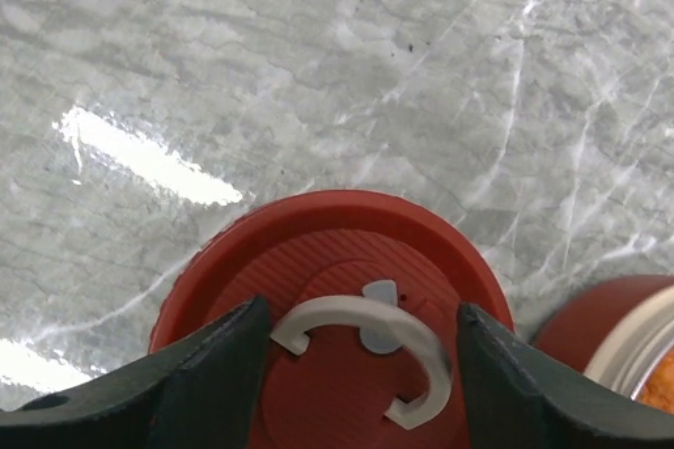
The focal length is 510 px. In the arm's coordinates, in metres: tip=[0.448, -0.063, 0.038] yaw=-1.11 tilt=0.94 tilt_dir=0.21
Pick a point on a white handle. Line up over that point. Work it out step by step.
White handle: pixel (357, 312)
Spot straight below the gripper: (359, 311)
Error right in the picture ≈ 0.000 m
Error up in the picture ≈ -0.001 m
Picture right, in the arm's axes = (cos(yaw), sin(yaw)) = (cos(-1.11), sin(-1.11)) = (0.445, -0.896)
Picture up, in the arm's axes = (-sin(yaw), cos(yaw)) = (0.896, 0.445)
Move = error right × picture right + error up × picture up = 0.000 × (0.445, -0.896) + (-0.001) × (0.896, 0.445) = (-0.001, 0.000) m
Goal = tip + move = (0.448, -0.063) + (-0.001, 0.000) = (0.447, -0.063) m
Distance to move = √((-0.001)² + 0.000²) = 0.001 m
Lined up before the move (within 0.02 m)? 0.001 < 0.02, so yes
